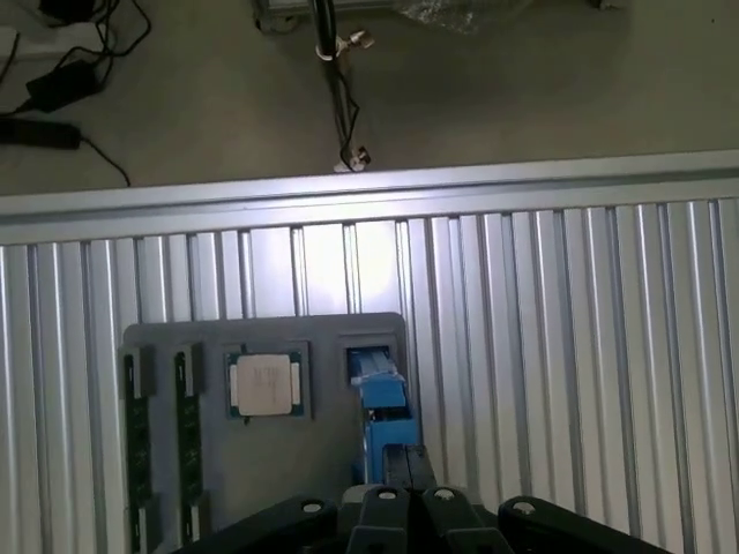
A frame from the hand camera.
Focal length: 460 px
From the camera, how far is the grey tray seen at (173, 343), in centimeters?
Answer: 32.5
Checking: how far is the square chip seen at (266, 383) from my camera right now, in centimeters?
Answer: 31.3
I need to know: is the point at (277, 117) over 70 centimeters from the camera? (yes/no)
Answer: yes
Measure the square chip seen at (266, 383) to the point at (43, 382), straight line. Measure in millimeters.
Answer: 174
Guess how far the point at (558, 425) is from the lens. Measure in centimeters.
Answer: 33.7
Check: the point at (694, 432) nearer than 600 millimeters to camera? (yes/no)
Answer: yes
